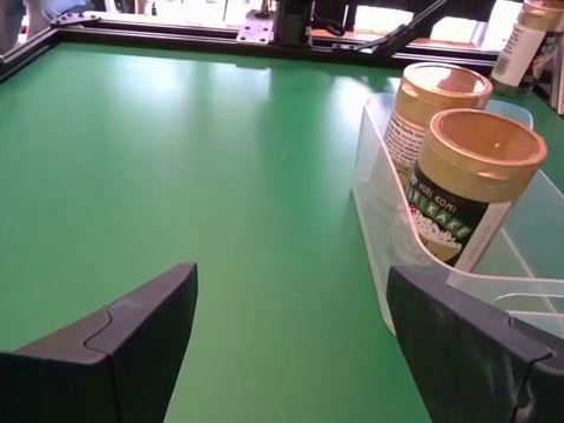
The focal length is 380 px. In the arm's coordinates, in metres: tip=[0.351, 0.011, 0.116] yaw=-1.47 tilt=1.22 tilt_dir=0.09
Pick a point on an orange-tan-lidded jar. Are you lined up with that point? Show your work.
Orange-tan-lidded jar: at (451, 193)
Where the gripper would land if lowered straight down: below the picture
Gap right in the picture ≈ 0.086 m
Gap up in the picture ≈ 0.080 m
Picture right, in the arm's axes = (cos(yaw), sin(yaw)) = (cos(-1.47), sin(-1.47)) = (0.101, -0.995)
Picture up, in the arm's axes = (-sin(yaw), cos(yaw)) = (0.995, 0.101)
Move = gap right · picture right + gap up · picture up = 0.086 · (0.101, -0.995) + 0.080 · (0.995, 0.101) = (0.088, -0.077) m
New position = tip + move = (0.351, 0.011) + (0.088, -0.077) = (0.439, -0.066) m
Length of the move = √(0.088² + (-0.077)²) = 0.117 m
Lined up (within 0.02 m)? 0.117 ≥ 0.02, so no
